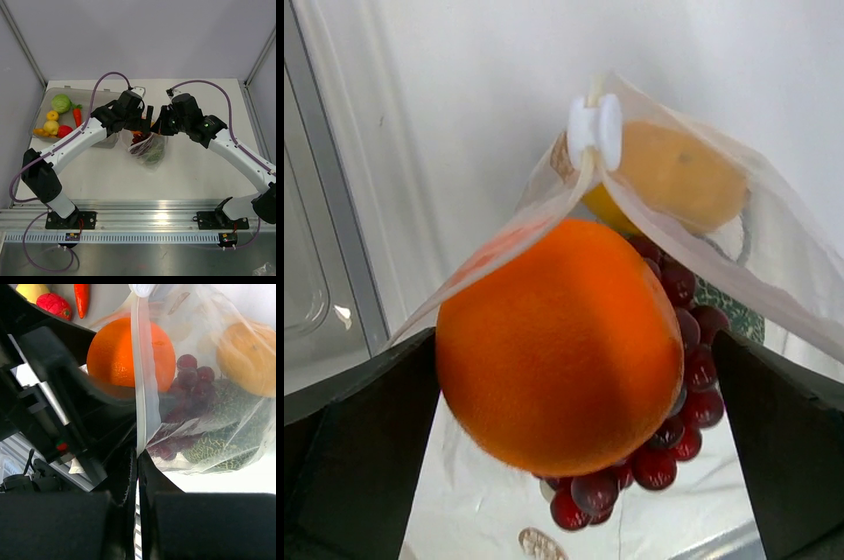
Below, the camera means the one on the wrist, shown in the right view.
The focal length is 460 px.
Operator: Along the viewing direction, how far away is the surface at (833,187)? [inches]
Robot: 13.6 in
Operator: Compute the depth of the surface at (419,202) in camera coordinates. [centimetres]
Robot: 32.3 cm
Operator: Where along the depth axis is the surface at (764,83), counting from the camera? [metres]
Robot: 0.334 m
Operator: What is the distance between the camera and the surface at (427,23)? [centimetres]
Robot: 31.4 cm
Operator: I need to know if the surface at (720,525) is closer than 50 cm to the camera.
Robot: yes
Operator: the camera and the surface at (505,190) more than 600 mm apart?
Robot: no
